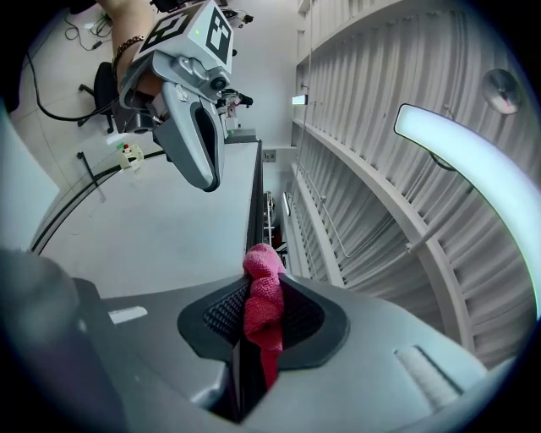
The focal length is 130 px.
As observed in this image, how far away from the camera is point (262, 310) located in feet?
0.25

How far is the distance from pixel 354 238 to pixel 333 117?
195.1 centimetres

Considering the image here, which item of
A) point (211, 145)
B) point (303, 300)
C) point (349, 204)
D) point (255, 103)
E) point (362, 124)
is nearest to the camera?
point (303, 300)

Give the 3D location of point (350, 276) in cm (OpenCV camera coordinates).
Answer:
(115.8, 89.3, 151.6)

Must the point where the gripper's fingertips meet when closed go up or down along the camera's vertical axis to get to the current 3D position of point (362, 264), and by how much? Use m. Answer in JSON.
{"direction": "down", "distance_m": 0.581}

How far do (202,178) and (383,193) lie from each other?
1.31m

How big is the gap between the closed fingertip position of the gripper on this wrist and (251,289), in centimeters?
2.0

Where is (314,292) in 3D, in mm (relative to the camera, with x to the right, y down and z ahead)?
(29, 50, 70)

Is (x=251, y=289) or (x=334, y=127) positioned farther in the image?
(x=334, y=127)

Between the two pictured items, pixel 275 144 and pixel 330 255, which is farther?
pixel 275 144

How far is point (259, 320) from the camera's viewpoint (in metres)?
0.07

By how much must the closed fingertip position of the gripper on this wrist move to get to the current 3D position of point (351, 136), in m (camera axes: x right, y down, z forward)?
(1.116, -1.063, 1.281)

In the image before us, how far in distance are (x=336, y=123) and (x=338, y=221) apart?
158.5 centimetres

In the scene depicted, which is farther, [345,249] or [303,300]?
[345,249]

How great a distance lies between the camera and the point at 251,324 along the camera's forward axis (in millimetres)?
72

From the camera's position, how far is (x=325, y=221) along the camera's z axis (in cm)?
235.8

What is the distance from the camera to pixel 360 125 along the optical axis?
116.3 cm

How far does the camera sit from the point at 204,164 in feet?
0.36

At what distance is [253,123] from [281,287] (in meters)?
4.61

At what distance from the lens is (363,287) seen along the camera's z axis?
1.21m

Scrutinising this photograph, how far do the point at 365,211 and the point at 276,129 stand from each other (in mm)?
3836

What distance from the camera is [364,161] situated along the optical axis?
1.20m

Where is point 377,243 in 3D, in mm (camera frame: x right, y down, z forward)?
(1145, 329, 1085)

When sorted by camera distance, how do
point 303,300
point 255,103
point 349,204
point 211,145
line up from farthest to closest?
1. point 255,103
2. point 349,204
3. point 211,145
4. point 303,300

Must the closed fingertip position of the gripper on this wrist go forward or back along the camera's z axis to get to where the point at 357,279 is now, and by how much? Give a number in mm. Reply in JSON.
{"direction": "forward", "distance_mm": 1253}

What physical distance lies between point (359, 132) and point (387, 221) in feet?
3.57

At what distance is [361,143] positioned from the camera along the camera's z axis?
4.018 feet
